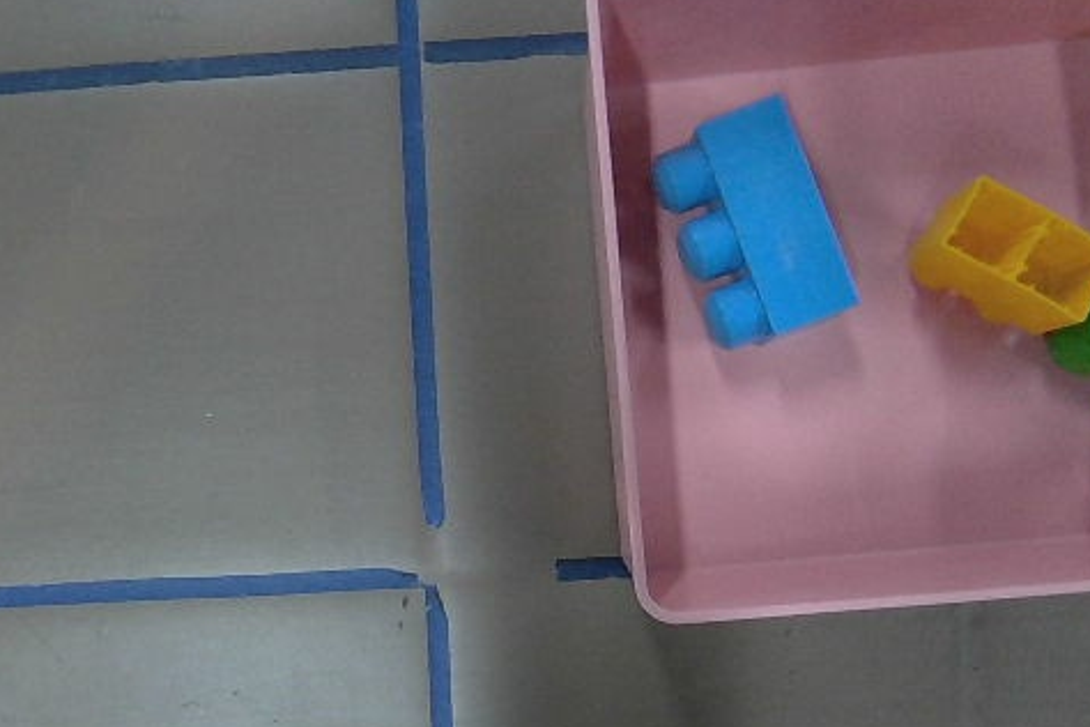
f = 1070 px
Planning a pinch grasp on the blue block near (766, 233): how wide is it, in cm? About 6.0 cm
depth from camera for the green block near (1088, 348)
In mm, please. About 448 mm
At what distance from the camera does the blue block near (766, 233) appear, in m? About 0.447 m
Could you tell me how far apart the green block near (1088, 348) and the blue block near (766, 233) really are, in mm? About 145 mm
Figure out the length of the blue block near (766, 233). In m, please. About 0.095 m
